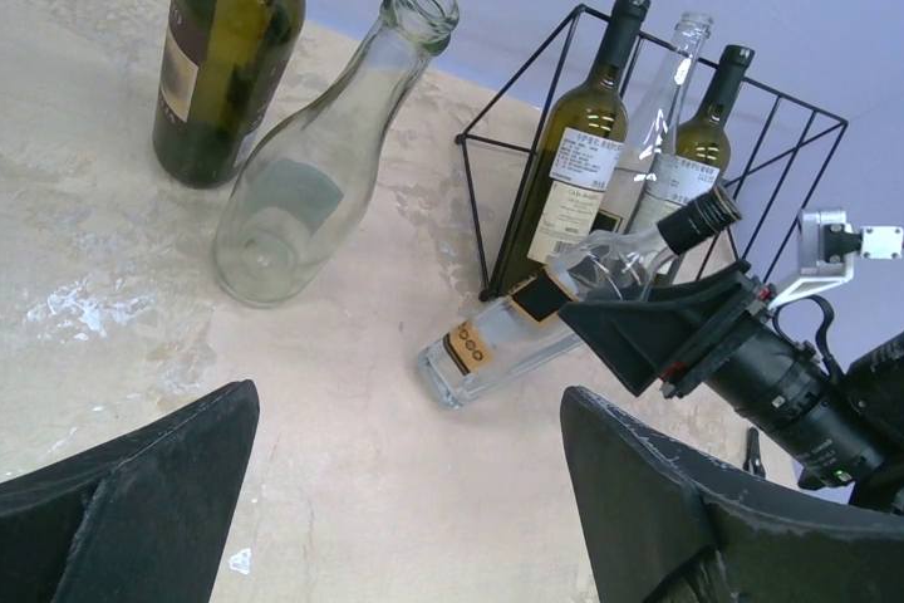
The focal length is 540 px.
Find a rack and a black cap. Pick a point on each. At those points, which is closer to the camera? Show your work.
Rack: at (789, 157), depth ~ 89.0 cm
Black cap: at (699, 220), depth ~ 35.6 cm
Depths: 35.6 < 89.0
Answer: black cap
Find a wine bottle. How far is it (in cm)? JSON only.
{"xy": [578, 153], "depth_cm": 48.2}
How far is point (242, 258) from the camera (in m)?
0.42
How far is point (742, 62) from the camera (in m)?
0.55
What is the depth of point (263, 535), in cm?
40.0
